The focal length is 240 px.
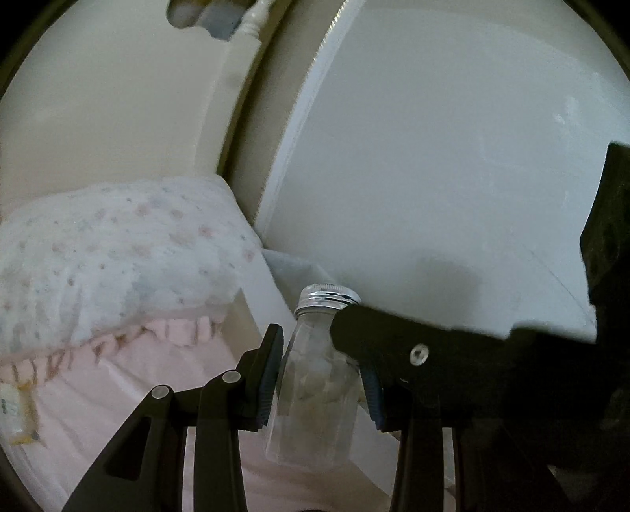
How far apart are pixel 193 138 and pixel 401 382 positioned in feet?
1.87

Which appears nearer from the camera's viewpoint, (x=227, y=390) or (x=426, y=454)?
(x=426, y=454)

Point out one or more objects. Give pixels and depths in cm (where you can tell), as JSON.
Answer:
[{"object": "white wall", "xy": [453, 158], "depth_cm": 27.6}, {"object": "dotted pillow", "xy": [110, 252]}, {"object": "pink bedsheet", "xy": [99, 402]}, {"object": "glass jar", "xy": [315, 398]}, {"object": "small packet", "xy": [16, 414]}]

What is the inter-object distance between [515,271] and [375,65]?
0.41m

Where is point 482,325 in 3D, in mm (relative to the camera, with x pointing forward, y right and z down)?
(282, 241, 87)

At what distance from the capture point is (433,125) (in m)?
0.28

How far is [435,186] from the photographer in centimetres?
30.4

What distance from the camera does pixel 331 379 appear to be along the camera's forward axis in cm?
8.7

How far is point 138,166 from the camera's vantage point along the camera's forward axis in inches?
14.87

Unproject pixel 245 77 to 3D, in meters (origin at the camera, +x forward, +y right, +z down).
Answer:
(0.395, -0.162, -0.420)

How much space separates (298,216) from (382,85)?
31.4 centimetres

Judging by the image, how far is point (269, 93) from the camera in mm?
491

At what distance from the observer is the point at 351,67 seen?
0.34 m

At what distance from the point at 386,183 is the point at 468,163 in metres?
0.14

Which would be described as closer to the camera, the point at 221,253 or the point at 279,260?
the point at 221,253

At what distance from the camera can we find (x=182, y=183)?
0.34m

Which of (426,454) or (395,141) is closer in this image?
(426,454)

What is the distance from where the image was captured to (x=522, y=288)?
0.23m
